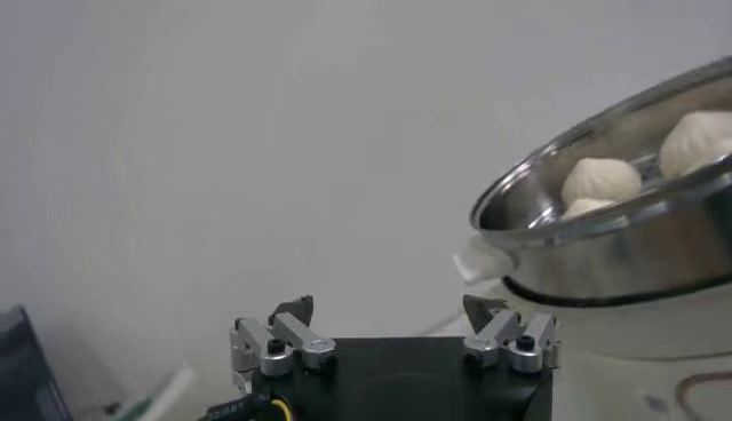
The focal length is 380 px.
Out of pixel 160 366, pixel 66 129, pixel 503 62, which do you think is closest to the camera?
pixel 503 62

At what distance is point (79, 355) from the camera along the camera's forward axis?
0.738m

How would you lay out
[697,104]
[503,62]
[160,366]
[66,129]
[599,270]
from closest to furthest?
[599,270], [697,104], [503,62], [66,129], [160,366]

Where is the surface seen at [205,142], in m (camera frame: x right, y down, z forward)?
(-0.292, -0.127, 0.665)

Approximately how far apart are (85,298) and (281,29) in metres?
0.628

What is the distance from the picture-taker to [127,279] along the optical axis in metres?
0.710

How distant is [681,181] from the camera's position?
21.8 centimetres

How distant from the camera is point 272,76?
0.643 meters

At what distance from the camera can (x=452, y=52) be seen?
0.624m

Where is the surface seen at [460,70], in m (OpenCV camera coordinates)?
(0.152, -0.241, 0.628)

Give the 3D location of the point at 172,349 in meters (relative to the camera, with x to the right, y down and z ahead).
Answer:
(-0.385, 0.264, 0.727)

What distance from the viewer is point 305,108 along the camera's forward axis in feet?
2.126

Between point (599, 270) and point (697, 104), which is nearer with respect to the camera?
point (599, 270)

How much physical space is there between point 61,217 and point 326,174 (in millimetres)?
510

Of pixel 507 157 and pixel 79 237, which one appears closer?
pixel 507 157

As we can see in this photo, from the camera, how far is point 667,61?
0.615 meters

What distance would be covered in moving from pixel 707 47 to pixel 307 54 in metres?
0.660

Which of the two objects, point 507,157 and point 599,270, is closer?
point 599,270

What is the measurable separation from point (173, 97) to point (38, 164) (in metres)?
0.288

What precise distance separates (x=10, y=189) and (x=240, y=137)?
0.451 metres

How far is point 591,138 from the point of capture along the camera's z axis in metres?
0.464

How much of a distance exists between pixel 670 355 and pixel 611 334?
0.037 m

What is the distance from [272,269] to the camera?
2.279 feet
